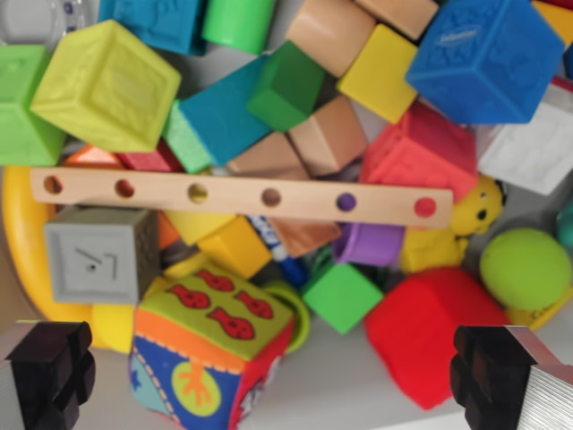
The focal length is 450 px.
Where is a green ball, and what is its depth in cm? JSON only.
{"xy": [524, 264], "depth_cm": 31.7}
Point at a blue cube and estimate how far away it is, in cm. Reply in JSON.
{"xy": [486, 63], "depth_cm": 23.6}
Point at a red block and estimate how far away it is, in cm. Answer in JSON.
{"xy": [410, 329], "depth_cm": 32.5}
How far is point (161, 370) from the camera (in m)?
0.28
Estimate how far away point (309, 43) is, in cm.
28.8
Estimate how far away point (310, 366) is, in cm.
35.7
